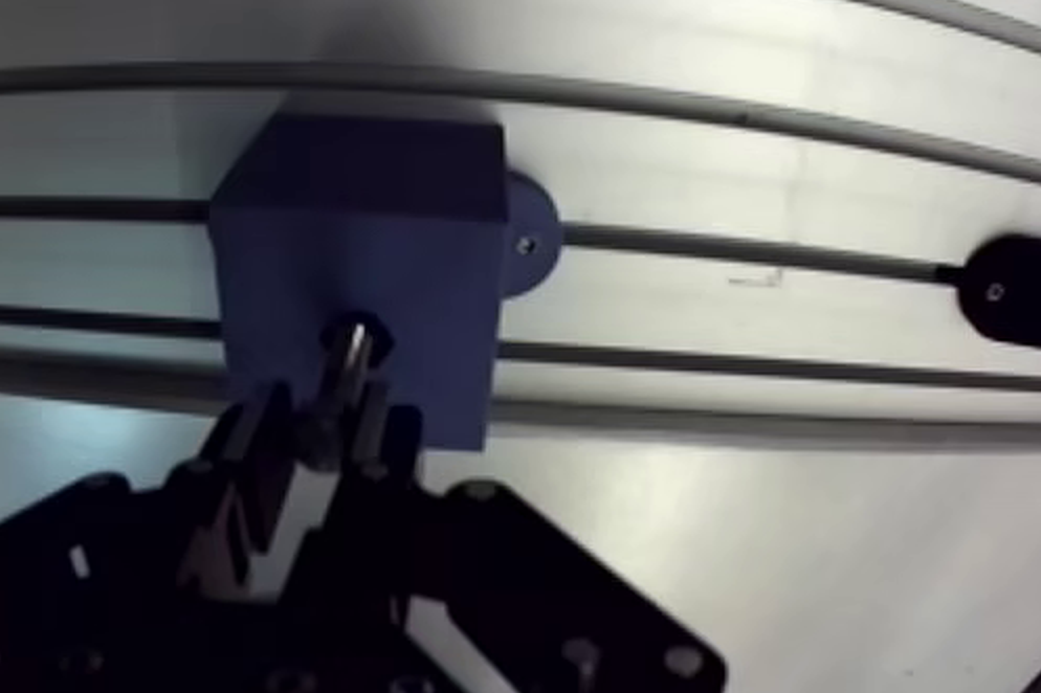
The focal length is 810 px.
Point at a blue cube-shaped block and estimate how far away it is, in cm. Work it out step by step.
Location: (357, 212)
Opposite edges: (218, 270), (501, 289)
Size in the image = √((501 − 218)² + (289 − 270)²) = 284 px
Real size ≈ 7.2 cm
Depth = focal length × real size ÷ size in the image = 810 × 7.2 ÷ 284 = 20.5 cm
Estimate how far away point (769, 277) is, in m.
0.278
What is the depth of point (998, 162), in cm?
25.2
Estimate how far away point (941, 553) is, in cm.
35.5
